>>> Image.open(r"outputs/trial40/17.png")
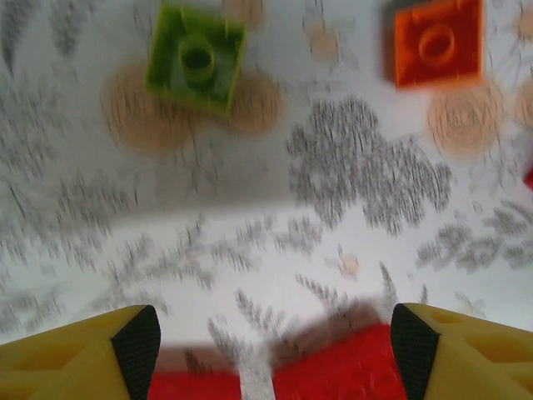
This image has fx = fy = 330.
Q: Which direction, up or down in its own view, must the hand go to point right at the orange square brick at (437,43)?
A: up
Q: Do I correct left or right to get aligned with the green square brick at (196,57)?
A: left
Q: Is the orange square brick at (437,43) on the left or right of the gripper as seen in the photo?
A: right
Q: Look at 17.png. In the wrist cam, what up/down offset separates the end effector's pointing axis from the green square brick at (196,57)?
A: up by 6.7 cm
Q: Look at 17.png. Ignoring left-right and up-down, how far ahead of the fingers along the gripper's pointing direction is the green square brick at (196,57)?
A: 6.0 cm
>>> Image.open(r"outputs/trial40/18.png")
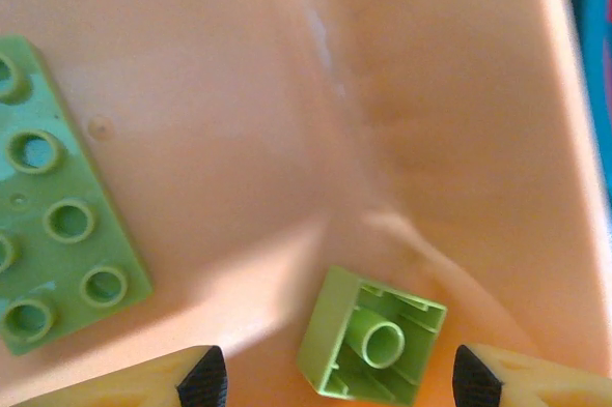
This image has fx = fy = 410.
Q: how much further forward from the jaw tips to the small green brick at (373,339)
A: 1.8 cm
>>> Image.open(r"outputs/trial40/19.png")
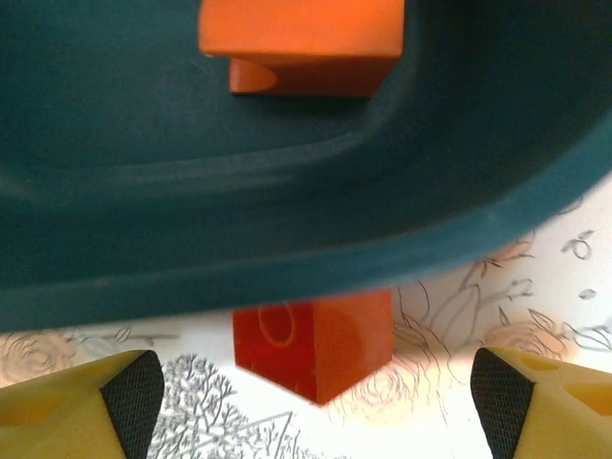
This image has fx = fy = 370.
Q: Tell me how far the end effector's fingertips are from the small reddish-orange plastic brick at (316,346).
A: 1.9 cm
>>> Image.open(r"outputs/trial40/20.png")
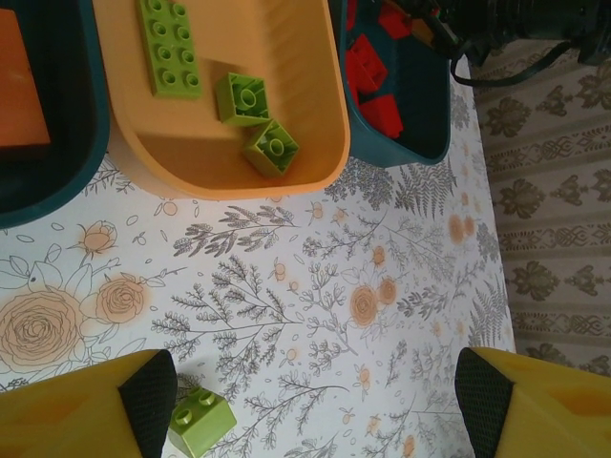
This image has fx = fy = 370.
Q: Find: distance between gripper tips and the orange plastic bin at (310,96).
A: 23.9 cm
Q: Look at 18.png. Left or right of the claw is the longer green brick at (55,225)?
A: left
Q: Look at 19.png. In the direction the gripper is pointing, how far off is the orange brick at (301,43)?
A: 0.9 cm
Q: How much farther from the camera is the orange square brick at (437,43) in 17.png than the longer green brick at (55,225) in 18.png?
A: 4.5 cm
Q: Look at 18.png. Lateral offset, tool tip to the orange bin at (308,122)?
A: left by 0.9 cm
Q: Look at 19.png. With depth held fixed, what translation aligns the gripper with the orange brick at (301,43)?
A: left by 0.3 cm, then up by 7.3 cm
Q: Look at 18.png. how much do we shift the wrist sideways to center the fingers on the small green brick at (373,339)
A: right by 1.0 cm
